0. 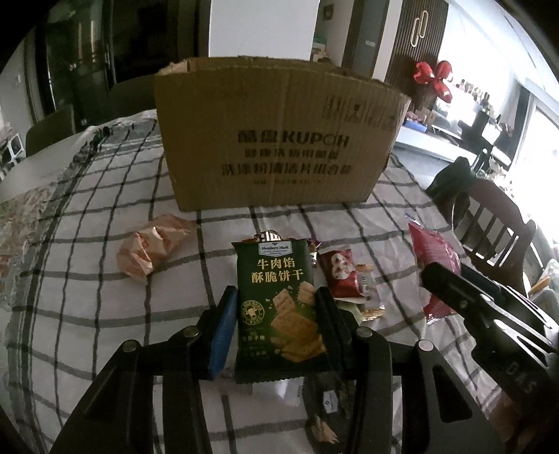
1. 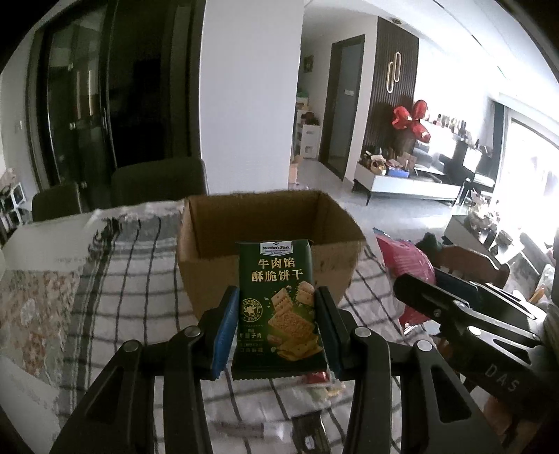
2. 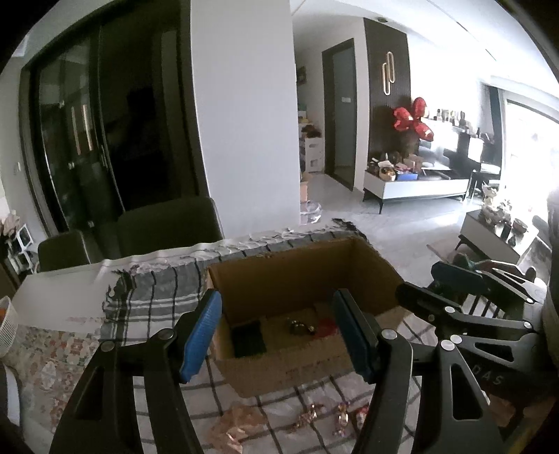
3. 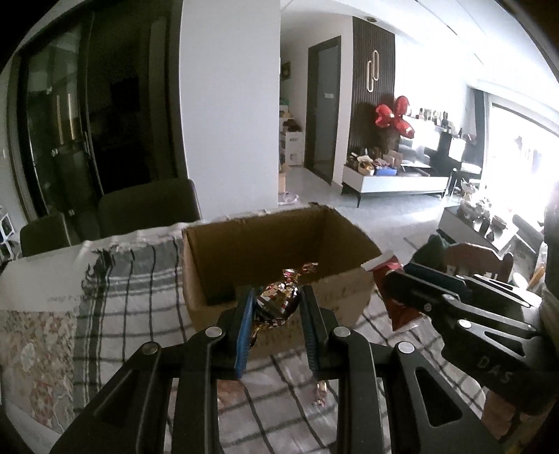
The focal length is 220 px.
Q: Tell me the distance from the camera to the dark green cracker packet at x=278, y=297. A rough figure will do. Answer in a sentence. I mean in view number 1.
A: The dark green cracker packet at x=278, y=297 is at a depth of 5 inches.
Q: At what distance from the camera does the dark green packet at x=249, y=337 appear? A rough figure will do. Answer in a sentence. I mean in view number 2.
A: Relative to the camera, the dark green packet at x=249, y=337 sits at a depth of 13 inches.
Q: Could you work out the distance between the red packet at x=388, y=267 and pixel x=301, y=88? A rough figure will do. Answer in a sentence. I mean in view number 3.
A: The 3D distance between the red packet at x=388, y=267 and pixel x=301, y=88 comes to 147 inches.
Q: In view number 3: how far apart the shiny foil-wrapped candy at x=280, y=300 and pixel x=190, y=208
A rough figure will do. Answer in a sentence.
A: In the real scene, the shiny foil-wrapped candy at x=280, y=300 and pixel x=190, y=208 are separated by 23 inches, point to point.
